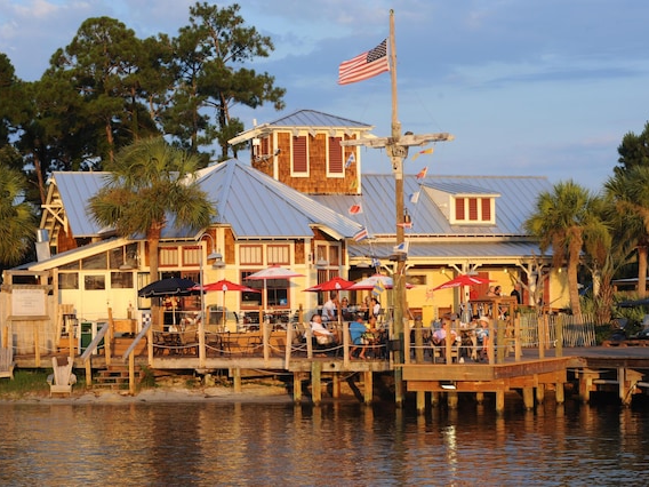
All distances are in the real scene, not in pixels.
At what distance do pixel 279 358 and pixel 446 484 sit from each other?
11.7 m

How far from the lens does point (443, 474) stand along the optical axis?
28.1 m

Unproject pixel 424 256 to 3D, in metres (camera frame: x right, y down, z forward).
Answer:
(3.99, 0.52, 50.88)

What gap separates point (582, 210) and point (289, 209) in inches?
455

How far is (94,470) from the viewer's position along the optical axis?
28990 mm

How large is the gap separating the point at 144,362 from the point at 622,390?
47.4 feet

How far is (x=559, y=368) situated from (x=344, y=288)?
8200 millimetres

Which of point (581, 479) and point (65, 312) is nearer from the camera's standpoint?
point (581, 479)

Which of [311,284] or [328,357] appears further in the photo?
[311,284]

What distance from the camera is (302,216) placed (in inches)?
1856

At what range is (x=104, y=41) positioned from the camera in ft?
226

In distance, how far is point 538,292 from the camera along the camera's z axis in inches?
2064

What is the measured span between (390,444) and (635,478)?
6.79 meters

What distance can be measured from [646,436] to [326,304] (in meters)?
12.3

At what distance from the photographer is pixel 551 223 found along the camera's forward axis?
49604 mm

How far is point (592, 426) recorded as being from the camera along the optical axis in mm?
34403

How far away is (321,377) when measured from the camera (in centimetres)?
4013

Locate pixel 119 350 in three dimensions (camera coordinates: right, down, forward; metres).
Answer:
(-6.61, 3.44, 41.01)

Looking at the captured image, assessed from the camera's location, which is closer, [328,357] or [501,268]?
[328,357]

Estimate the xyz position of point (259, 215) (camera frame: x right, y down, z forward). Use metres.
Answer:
(-2.37, -1.03, 46.86)

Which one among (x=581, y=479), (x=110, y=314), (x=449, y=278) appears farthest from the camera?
(x=449, y=278)

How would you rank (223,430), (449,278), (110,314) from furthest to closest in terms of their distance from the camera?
(449,278), (110,314), (223,430)

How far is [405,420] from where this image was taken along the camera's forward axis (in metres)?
35.9
